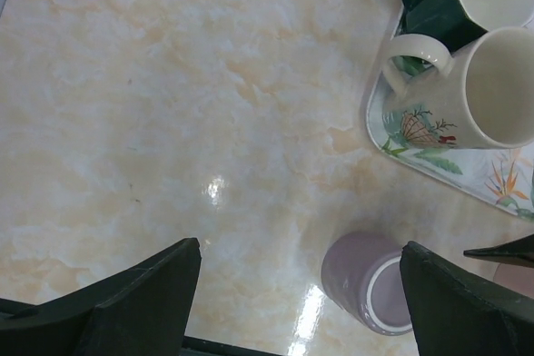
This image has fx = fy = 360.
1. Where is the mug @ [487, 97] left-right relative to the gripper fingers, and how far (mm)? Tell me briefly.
My estimate is 181 mm to the right.
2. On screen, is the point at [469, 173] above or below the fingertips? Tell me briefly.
The point at [469, 173] appears above the fingertips in the picture.
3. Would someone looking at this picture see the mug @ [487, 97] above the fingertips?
Yes.
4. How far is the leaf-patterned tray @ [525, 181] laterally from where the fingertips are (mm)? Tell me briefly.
It comes to 297 mm to the right.
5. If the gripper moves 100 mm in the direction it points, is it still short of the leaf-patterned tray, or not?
yes
